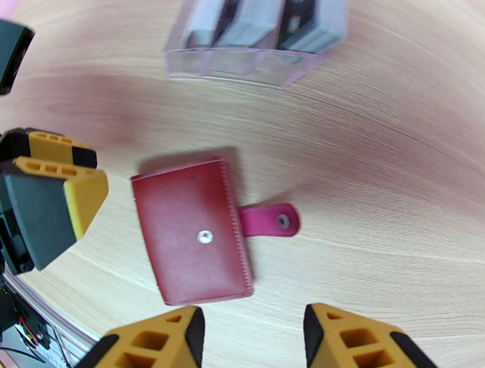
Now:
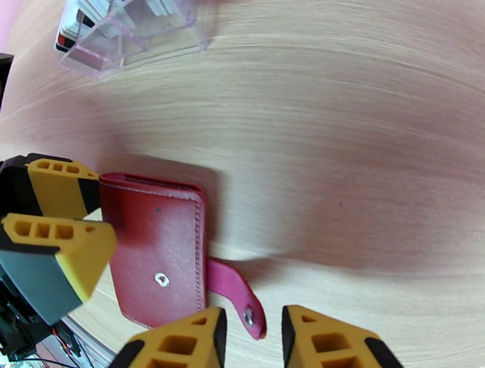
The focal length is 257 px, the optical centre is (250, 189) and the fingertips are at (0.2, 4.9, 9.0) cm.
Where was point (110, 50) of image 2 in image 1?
[214, 62]
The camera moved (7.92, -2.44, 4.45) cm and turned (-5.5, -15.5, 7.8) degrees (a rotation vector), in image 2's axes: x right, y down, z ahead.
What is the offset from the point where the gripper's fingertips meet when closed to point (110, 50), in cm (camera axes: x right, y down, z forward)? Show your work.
In image 1: (214, 62)
Lens distortion: too large to triangulate
Depth ≈ 10.2 cm
Right of the camera ≈ -7.4 cm
Down from the camera ≈ -7.3 cm
Offset = (right, down, depth) - fingertips = (-7.4, -7.3, 10.2) - (0.2, 4.9, 9.0) = (-7.6, -12.2, 1.2) cm
Is that point where the fingertips would close? no
